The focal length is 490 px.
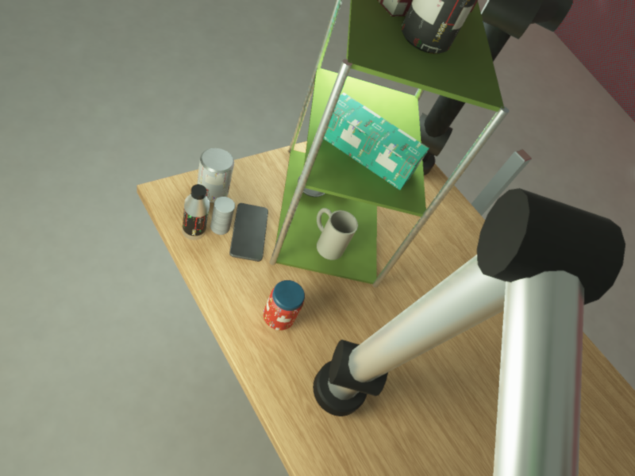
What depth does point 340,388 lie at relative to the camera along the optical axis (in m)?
0.874

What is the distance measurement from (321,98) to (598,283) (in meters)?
0.757

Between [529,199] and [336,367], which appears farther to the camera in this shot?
[336,367]

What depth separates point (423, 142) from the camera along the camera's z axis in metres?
1.297

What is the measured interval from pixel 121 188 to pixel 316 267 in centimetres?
136.2

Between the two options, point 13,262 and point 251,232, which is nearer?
point 251,232

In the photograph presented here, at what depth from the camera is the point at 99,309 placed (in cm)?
178.6

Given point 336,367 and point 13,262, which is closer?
point 336,367

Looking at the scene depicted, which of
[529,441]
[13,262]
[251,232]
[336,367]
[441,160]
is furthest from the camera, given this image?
[441,160]

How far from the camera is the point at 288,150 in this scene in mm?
1288

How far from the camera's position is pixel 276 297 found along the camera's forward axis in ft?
3.004

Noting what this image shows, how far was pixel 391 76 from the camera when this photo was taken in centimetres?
68.4

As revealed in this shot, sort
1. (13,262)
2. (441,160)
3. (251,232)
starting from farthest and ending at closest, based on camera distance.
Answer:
(441,160)
(13,262)
(251,232)

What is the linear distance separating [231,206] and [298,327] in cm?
29.0

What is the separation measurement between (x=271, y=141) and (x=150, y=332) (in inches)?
47.14

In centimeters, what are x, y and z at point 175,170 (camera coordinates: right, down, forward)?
(-65.7, -31.5, 225.7)

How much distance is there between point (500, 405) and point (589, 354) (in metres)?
0.951

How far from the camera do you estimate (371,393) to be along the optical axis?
2.747ft

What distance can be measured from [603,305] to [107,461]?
2.382m

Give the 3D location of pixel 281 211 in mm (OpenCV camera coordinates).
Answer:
(-86, -63, 1159)

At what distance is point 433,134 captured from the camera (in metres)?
1.274

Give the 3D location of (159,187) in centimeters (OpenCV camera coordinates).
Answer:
(-36.0, -11.5, 111.1)

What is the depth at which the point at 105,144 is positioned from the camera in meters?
2.231
